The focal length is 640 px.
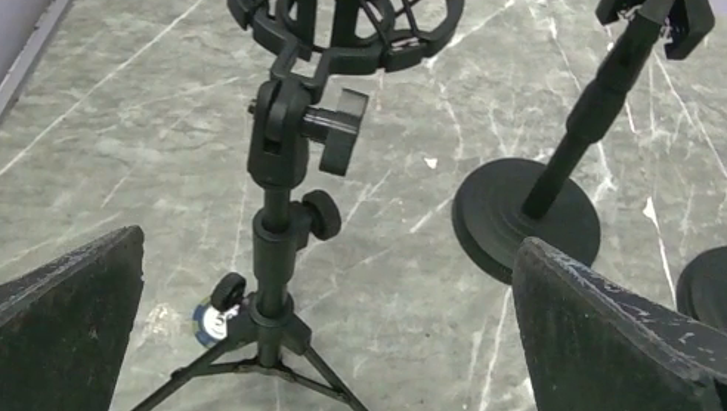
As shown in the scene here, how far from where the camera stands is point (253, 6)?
0.230 m

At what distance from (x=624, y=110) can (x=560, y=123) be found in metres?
0.068

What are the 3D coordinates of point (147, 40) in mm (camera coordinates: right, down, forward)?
(-186, -142, 536)

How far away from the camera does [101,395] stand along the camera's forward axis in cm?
12.7

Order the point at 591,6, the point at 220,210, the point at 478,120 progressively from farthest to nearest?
the point at 591,6 → the point at 478,120 → the point at 220,210

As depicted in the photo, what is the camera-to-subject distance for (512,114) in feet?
1.794

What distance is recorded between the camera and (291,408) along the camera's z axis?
381 mm

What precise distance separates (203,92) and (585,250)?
318 mm

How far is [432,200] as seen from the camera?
1.584ft

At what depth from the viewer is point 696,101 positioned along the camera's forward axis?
591 mm

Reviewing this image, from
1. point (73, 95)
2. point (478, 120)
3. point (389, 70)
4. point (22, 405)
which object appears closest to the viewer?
point (22, 405)

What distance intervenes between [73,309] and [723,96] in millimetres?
639

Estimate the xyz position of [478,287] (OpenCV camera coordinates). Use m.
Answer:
(0.079, 0.056, 0.445)

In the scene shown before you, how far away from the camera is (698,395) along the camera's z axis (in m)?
0.072

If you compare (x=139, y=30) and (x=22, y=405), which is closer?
(x=22, y=405)

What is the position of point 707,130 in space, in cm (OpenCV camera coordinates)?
(30.8, -6.7, 57.0)

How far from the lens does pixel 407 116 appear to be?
1.736 ft

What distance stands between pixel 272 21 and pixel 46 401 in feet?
0.525

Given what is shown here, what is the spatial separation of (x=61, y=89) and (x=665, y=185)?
0.493 metres

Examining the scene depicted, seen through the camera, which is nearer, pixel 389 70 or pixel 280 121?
pixel 280 121

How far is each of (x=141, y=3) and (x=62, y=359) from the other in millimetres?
521

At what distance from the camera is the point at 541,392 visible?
129 millimetres

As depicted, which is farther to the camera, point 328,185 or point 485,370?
point 328,185
